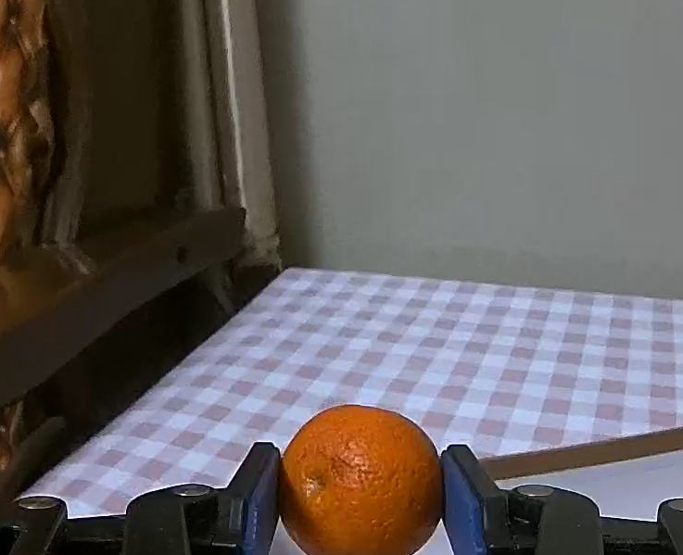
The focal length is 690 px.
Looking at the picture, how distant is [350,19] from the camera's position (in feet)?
1.826

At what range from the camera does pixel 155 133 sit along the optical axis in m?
0.543

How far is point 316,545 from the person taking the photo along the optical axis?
0.135m

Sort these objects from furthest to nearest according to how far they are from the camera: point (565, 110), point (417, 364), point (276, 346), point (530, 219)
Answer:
point (530, 219) → point (565, 110) → point (276, 346) → point (417, 364)

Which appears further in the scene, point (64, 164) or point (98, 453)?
point (64, 164)

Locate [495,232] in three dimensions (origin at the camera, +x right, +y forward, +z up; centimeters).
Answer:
(12.8, 56.7, 3.8)

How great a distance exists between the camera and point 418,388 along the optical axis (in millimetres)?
394

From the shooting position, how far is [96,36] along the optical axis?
0.471 m

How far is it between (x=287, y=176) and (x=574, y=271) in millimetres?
269

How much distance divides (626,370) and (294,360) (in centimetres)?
20.6

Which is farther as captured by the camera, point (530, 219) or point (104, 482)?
point (530, 219)

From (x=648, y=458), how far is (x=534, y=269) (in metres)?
0.326

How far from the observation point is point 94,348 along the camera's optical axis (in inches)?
18.05

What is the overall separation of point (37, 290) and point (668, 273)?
0.464m

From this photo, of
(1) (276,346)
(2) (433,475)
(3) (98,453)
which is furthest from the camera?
(1) (276,346)

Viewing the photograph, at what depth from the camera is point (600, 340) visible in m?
0.427

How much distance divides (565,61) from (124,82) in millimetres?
340

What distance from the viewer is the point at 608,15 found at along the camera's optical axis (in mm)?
470

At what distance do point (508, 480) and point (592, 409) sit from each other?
13.2 centimetres

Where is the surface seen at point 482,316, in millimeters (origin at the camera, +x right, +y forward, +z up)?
(98, 478, -27)

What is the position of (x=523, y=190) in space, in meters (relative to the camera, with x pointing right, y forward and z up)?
(0.146, 0.544, 0.071)

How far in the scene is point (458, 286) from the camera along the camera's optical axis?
531 mm

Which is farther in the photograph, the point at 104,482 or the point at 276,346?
the point at 276,346
